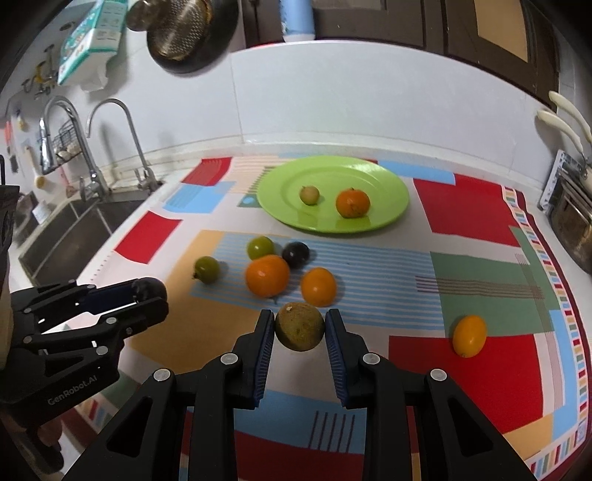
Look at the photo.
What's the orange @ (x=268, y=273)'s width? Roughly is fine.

4 centimetres or so.

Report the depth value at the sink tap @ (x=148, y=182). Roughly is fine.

Roughly 42 centimetres.

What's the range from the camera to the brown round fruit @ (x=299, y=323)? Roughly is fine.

I'd say 11 centimetres.

